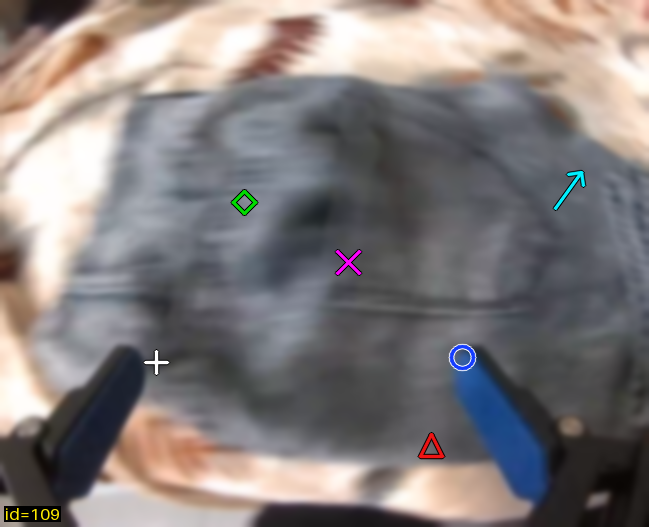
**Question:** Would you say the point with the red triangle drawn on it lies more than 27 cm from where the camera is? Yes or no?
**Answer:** no

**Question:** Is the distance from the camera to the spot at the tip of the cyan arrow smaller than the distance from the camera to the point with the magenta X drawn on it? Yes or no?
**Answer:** no

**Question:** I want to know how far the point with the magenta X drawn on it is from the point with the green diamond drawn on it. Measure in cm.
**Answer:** That's roughly 5.1 cm.

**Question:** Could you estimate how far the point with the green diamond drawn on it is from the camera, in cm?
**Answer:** 15.3 cm.

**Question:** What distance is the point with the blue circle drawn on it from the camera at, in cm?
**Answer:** 10.5 cm or so.

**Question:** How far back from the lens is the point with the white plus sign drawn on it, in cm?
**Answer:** 13.1 cm from the camera.

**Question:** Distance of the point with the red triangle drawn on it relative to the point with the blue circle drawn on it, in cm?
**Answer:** My estimate is 5.1 cm.

